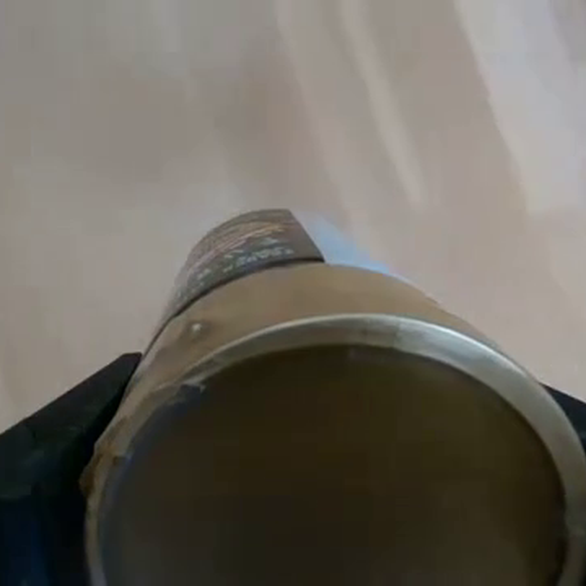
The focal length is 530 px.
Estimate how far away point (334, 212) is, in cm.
27.7
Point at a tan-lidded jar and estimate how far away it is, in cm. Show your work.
Pixel: (334, 448)
Opposite edges: (125, 398), (548, 396)
Size in pixels = sqrt((548 - 125)^2 + (398 - 396)^2) = 423 px
Real size: about 5.3 cm
Distance = focal length * real size / size in pixels = 530 * 5.3 / 423 = 6.6 cm
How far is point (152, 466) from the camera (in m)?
0.07
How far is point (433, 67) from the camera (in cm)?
28.1
